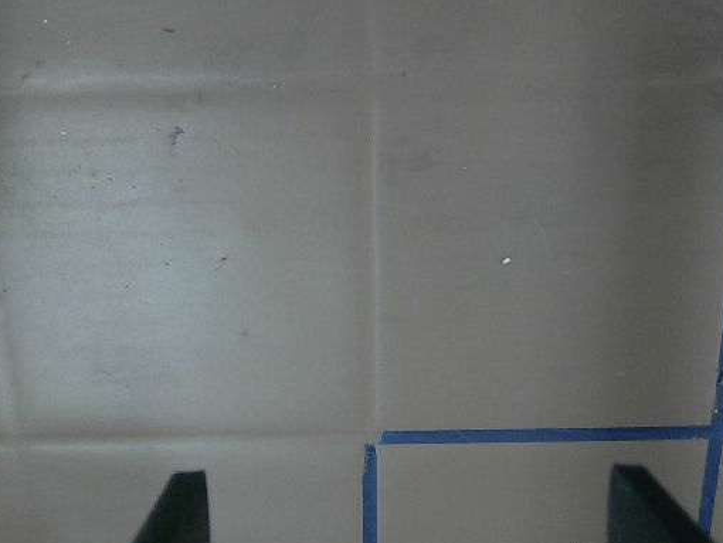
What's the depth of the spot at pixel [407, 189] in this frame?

Approx. 40.5 cm

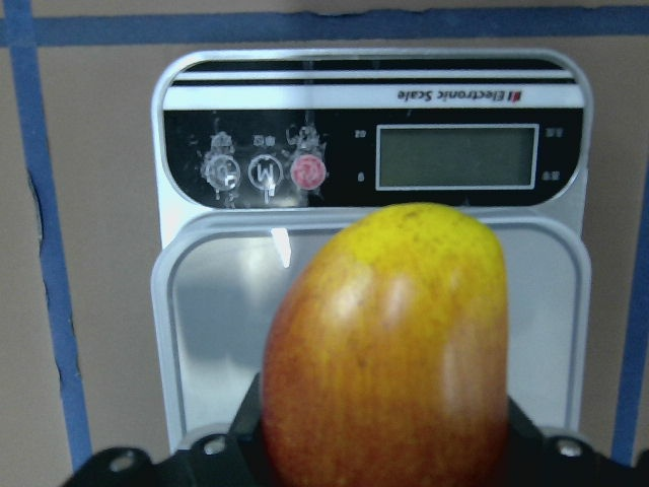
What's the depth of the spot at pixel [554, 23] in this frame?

Approx. 17.4 cm

